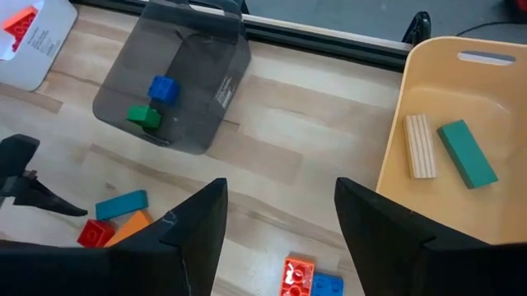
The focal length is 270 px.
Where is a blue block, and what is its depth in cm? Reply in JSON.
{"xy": [128, 202], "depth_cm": 36.2}
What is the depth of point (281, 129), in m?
0.355
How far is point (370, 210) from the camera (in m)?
0.079
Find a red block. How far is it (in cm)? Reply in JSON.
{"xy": [97, 233], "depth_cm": 35.2}
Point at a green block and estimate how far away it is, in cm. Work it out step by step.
Location: (476, 172)
Endpoints: (448, 124), (484, 185)
Apparent size = √((484 - 448)² + (185 - 124)²) = 71 px
True size ≈ 7.2 cm
Depth = focal length × true size / apparent size = 270 × 7.2 / 71 = 27.4 cm
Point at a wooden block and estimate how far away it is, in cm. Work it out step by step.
Location: (420, 144)
Endpoints: (416, 115), (423, 178)
Apparent size = √((423 - 416)² + (178 - 115)²) = 63 px
True size ≈ 7.2 cm
Depth = focal length × true size / apparent size = 270 × 7.2 / 63 = 30.9 cm
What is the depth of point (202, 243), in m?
0.072
